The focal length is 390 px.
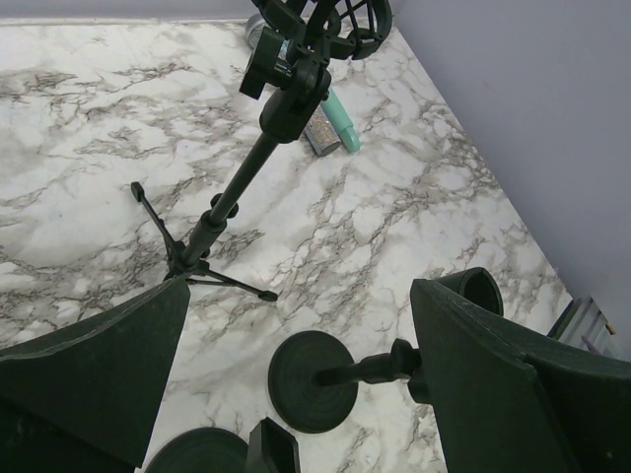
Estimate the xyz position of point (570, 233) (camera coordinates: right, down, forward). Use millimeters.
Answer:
(514, -17, 779)

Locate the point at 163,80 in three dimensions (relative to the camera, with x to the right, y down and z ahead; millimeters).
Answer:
(-199, -207, 492)

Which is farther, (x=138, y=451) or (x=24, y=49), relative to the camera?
(x=24, y=49)

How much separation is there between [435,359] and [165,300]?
89 millimetres

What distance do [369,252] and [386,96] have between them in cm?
34.0

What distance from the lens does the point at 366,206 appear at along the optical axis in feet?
1.92

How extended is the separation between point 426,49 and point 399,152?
332 mm

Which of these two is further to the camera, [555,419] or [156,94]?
[156,94]

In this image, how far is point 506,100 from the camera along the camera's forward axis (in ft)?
2.53

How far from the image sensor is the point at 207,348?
0.40 meters

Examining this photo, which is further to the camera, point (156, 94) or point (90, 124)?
point (156, 94)

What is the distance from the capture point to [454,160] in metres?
0.75

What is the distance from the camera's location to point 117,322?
9.8cm

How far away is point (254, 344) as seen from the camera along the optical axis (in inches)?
16.62

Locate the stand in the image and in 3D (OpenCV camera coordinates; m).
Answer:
[258,155], at (-0.032, -0.047, 0.210)

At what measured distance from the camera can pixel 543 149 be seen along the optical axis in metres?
0.76

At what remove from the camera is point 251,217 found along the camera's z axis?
480mm

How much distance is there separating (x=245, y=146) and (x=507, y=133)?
0.57 metres
